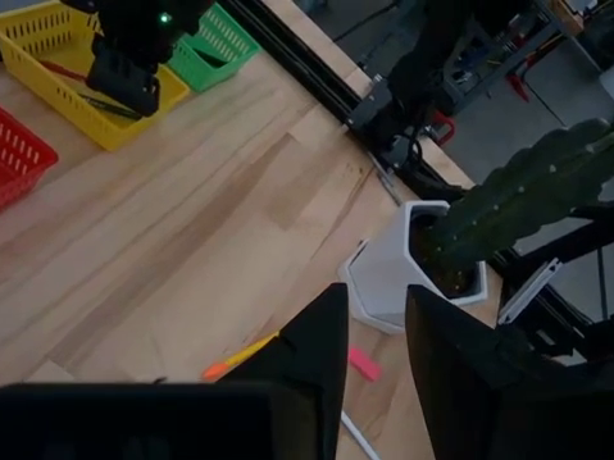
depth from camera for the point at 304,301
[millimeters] 509 mm
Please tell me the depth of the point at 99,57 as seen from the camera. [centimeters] 36.8 cm
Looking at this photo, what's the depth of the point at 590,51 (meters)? 4.805 m
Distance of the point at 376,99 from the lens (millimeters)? 718 mm
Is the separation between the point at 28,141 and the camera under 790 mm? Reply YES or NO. YES
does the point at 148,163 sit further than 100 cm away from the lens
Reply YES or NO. NO
